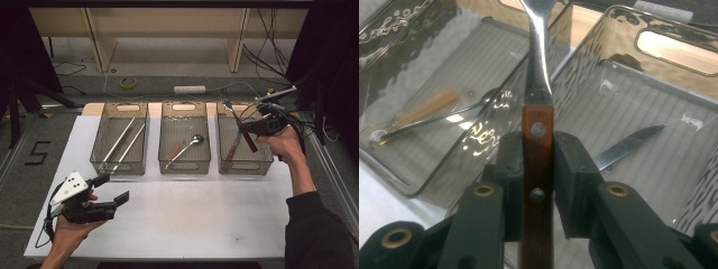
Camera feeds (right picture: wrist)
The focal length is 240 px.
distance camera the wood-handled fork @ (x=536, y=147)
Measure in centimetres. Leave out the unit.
8.6
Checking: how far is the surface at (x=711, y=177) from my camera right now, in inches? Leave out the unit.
8.7
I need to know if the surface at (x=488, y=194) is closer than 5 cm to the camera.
No
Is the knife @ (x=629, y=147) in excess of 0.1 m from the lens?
Yes
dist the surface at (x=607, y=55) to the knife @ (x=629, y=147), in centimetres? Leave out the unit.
12.3
